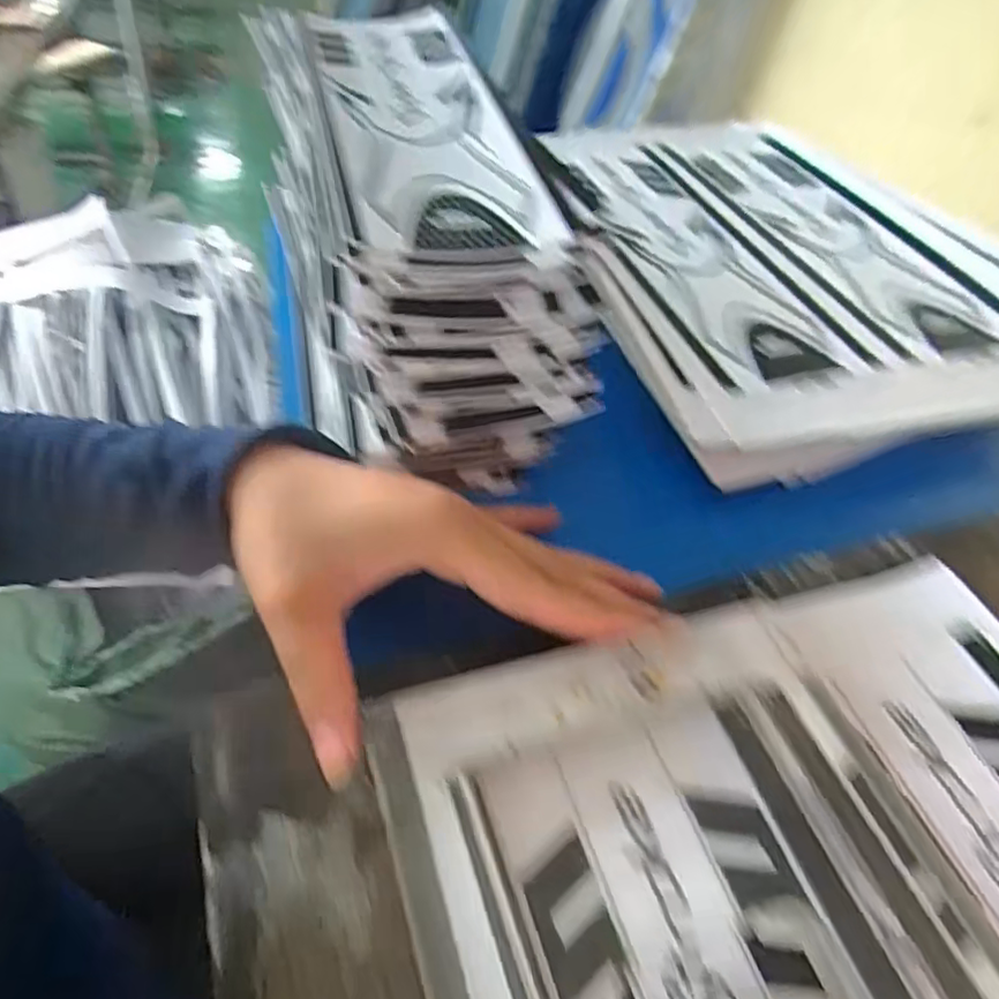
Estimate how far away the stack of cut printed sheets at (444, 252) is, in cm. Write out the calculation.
Endpoints: (386, 16), (493, 493)
True size ≈ 26.5 cm
Size in pixels = sqrt((493 - 386)^2 + (493 - 16)^2) = 489 px
Focal length ≈ 670 px
Depth = focal length * true size / size in pixels = 670 * 26.5 / 489 = 36.3 cm
